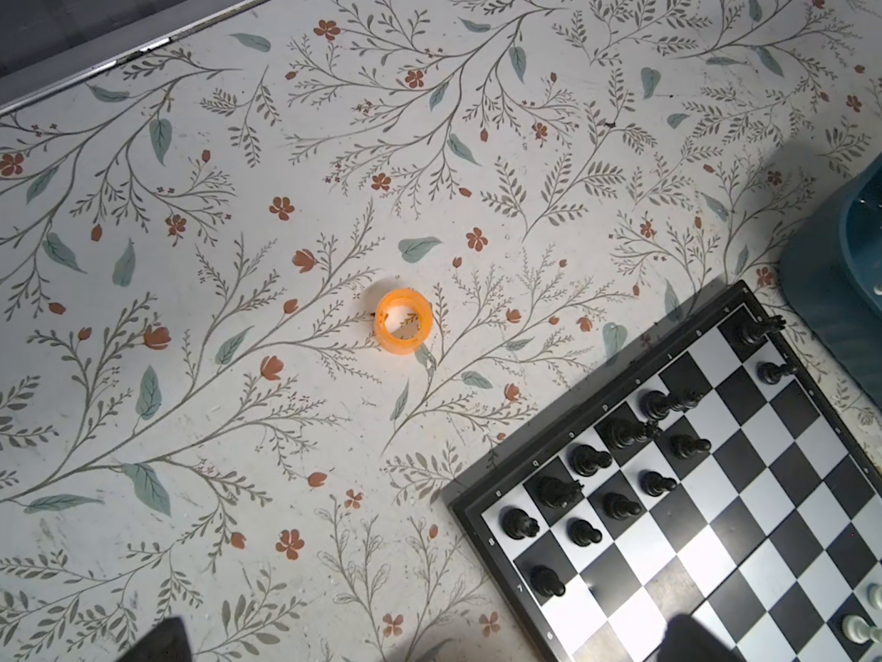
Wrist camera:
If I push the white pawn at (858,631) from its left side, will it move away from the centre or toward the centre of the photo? Away from the centre
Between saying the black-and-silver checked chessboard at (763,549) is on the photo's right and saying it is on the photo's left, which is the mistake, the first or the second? The second
